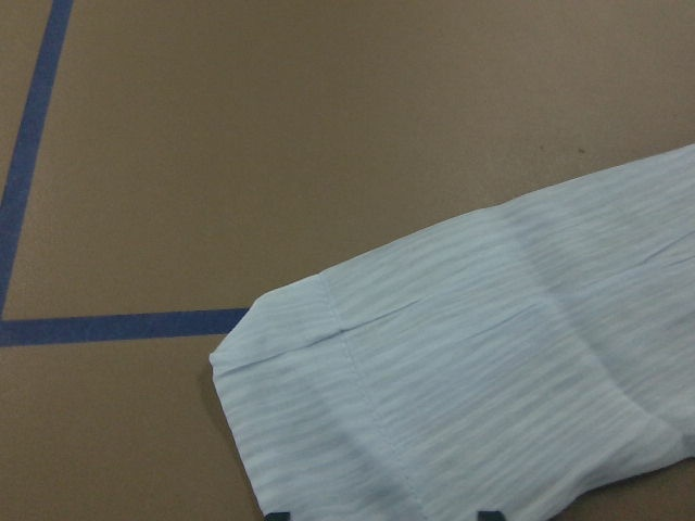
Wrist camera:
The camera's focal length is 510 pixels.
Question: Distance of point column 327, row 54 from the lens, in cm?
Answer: 26.3 cm.

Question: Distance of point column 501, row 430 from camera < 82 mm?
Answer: Nope.

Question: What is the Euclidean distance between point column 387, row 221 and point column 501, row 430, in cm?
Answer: 9.4 cm.

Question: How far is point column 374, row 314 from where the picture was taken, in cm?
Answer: 19.6 cm.

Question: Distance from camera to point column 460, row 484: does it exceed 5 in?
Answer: Yep.

